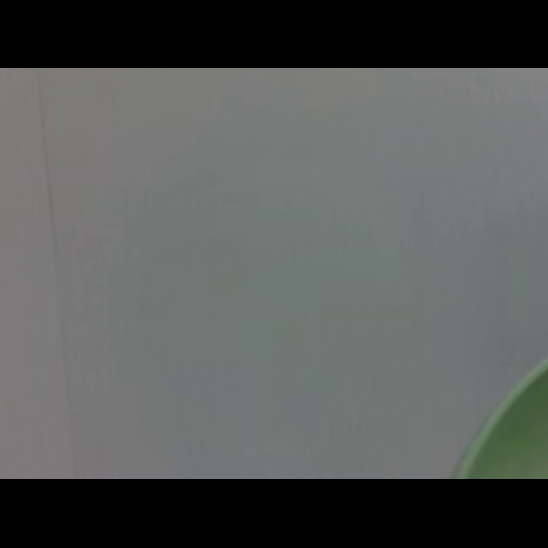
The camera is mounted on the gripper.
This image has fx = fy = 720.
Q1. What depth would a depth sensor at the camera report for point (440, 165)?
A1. About 19.7 inches.

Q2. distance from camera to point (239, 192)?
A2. About 19.2 inches.

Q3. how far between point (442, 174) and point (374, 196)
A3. About 1.9 inches.

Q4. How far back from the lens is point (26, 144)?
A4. About 18.9 inches.

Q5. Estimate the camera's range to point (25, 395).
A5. About 18.2 inches.

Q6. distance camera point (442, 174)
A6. About 19.7 inches.

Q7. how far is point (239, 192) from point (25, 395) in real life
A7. About 7.7 inches.

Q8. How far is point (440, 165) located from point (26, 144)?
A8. About 11.0 inches.

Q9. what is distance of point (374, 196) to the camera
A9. About 19.4 inches.

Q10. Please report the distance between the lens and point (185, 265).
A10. About 18.9 inches.

